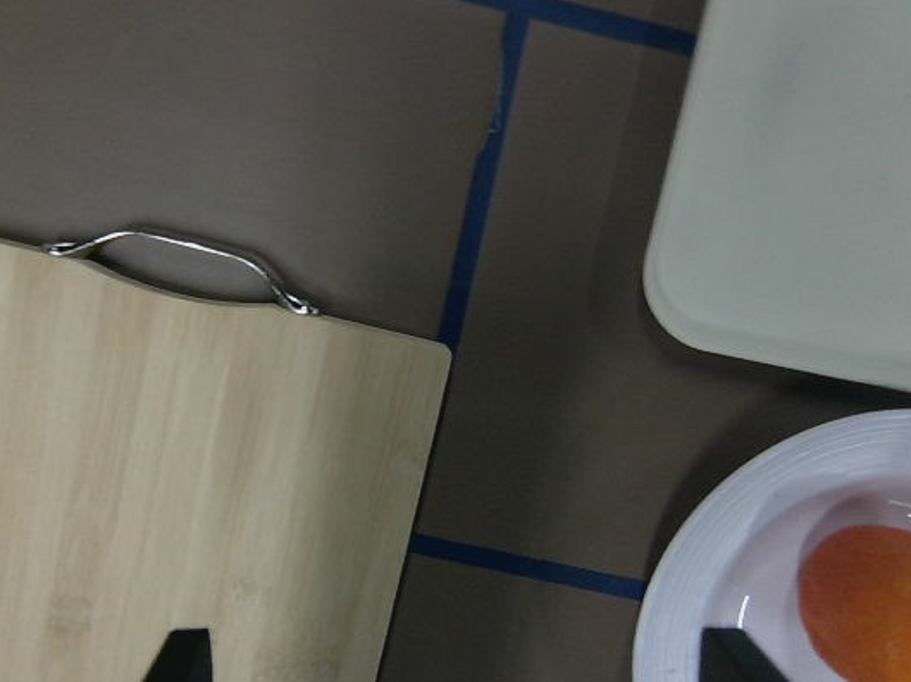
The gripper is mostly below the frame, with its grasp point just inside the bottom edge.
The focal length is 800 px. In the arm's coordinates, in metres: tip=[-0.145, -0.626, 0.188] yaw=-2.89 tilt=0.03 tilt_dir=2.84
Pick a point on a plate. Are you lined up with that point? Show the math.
Plate: at (855, 471)
Where the gripper would land: (408, 438)
Error right in the picture ≈ 0.187 m
Error up in the picture ≈ -0.014 m
Picture right, in the arm's axes = (cos(yaw), sin(yaw)) = (cos(-2.89), sin(-2.89)) = (-0.969, -0.249)
Picture up, in the arm's axes = (-sin(yaw), cos(yaw)) = (0.249, -0.969)
Move = error right × picture right + error up × picture up = 0.187 × (-0.969, -0.249) + (-0.014) × (0.249, -0.969) = (-0.185, -0.033) m
Goal = tip + move = (-0.145, -0.626) + (-0.185, -0.033) = (-0.330, -0.659) m
Distance to move = √((-0.185)² + (-0.033)²) = 0.188 m
Lined up (within 0.02 m)? 0.188 ≥ 0.02, so no
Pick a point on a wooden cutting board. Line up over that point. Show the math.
Wooden cutting board: at (109, 462)
Where the gripper would land: (408, 438)
Error right in the picture ≈ -0.131 m
Error up in the picture ≈ -0.007 m
Picture right, in the arm's axes = (cos(yaw), sin(yaw)) = (cos(-2.89), sin(-2.89)) = (-0.969, -0.249)
Picture up, in the arm's axes = (-sin(yaw), cos(yaw)) = (0.249, -0.969)
Move = error right × picture right + error up × picture up = -0.131 × (-0.969, -0.249) + (-0.007) × (0.249, -0.969) = (0.125, 0.039) m
Goal = tip + move = (-0.145, -0.626) + (0.125, 0.039) = (-0.020, -0.587) m
Distance to move = √(0.125² + 0.039²) = 0.131 m
Lined up before moving (within 0.02 m)? 0.131 ≥ 0.02, so no
